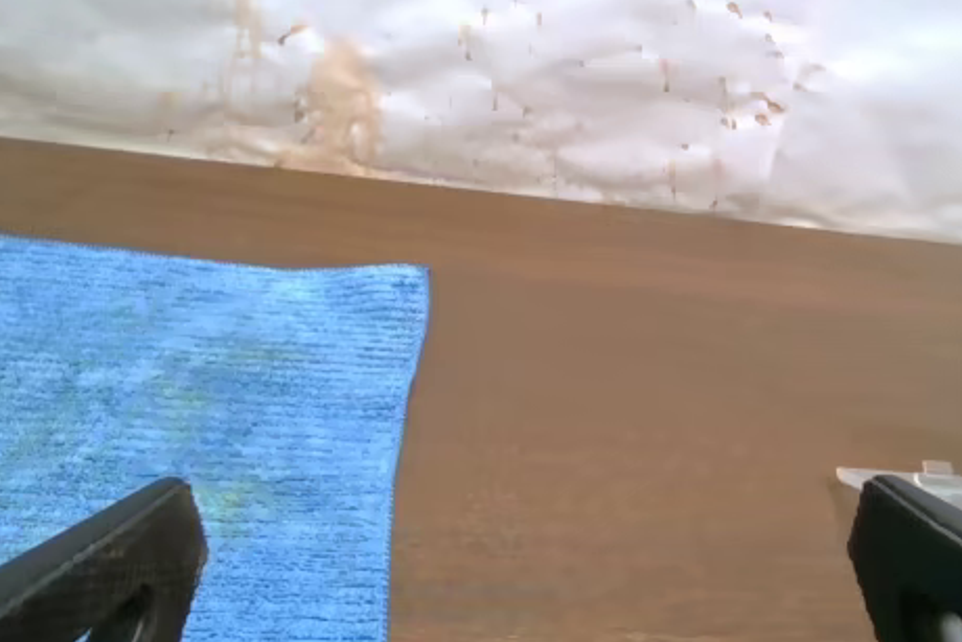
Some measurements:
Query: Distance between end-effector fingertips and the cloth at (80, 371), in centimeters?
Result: 33.9
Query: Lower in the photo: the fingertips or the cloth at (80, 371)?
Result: the fingertips
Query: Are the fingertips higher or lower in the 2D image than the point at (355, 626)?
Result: higher
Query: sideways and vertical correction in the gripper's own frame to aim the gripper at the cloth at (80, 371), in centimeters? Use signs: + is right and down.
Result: -23.9, 12.9
